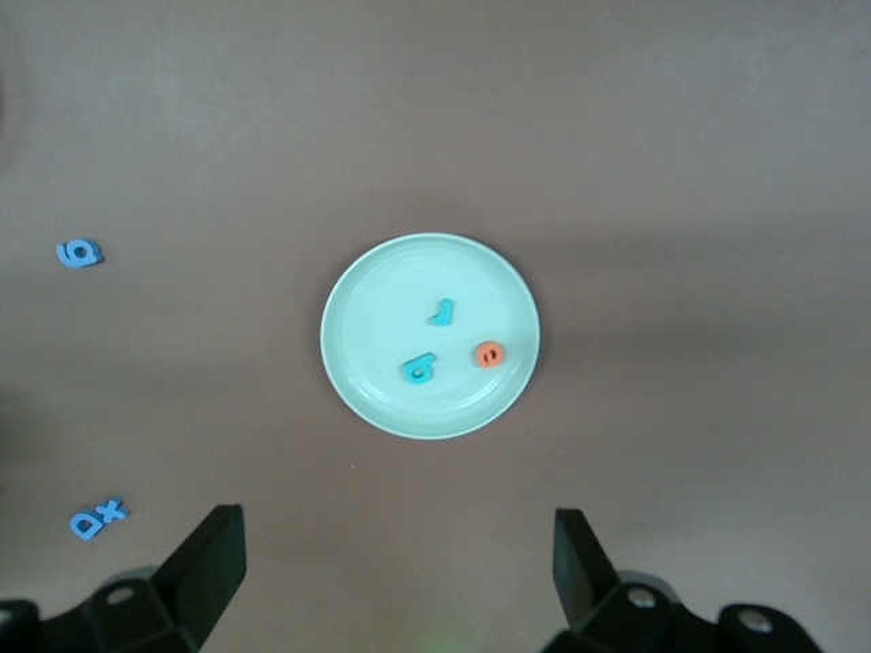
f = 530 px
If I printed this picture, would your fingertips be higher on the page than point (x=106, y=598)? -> Yes.
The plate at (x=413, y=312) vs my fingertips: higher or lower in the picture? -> In the picture, the plate at (x=413, y=312) appears higher than the fingertips.
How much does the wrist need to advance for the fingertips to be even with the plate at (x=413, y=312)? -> Depth-wise, along the approach, the plate at (x=413, y=312) lies in front of the fingers by 334 millimeters.
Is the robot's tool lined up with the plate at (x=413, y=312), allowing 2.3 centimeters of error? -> no
